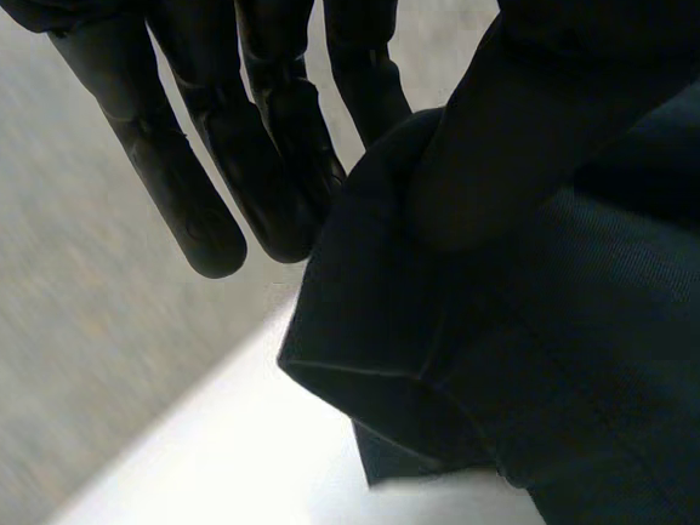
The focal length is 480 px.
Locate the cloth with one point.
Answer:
(559, 374)

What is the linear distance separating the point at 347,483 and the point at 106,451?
420 mm

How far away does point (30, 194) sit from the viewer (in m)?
0.531

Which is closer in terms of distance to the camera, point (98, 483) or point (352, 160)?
point (98, 483)

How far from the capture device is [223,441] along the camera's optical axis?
0.460 meters

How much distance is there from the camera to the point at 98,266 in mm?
566

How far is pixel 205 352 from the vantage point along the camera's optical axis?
0.630 metres

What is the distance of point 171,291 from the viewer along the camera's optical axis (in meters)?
0.605

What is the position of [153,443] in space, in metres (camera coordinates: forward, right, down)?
(0.567, -0.238, 0.219)

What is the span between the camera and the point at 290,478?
0.351 m

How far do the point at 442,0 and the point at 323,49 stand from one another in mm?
222

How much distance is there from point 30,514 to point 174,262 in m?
0.344

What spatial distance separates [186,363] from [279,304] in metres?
0.145

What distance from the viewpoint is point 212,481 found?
0.413 meters

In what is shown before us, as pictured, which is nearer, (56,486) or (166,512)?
(166,512)

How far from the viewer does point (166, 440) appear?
21.56 inches

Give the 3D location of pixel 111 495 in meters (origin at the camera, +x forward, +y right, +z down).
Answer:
(0.521, -0.268, 0.261)

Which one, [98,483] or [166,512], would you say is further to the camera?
[98,483]
